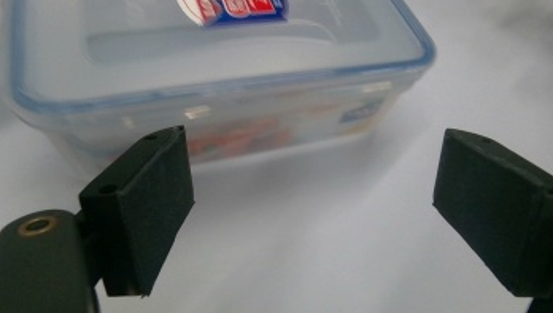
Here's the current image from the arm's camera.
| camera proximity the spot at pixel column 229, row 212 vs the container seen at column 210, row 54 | the container seen at column 210, row 54 |
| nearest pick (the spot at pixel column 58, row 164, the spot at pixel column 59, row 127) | the spot at pixel column 59, row 127 |
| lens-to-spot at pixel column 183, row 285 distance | 6 in |
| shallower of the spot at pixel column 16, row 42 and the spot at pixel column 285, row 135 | the spot at pixel column 16, row 42 |
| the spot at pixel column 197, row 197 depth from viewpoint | 7 in |
